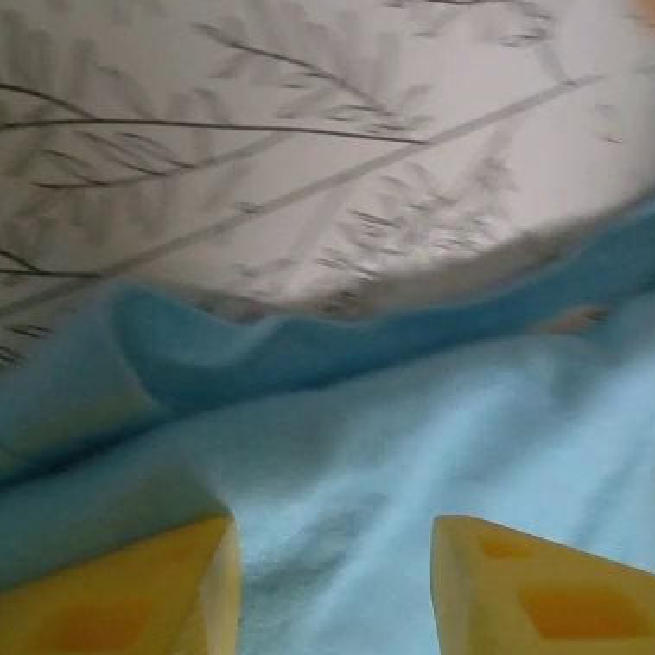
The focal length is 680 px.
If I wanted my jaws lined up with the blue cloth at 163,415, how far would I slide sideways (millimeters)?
Left: 23 mm

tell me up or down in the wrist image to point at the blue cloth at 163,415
Up

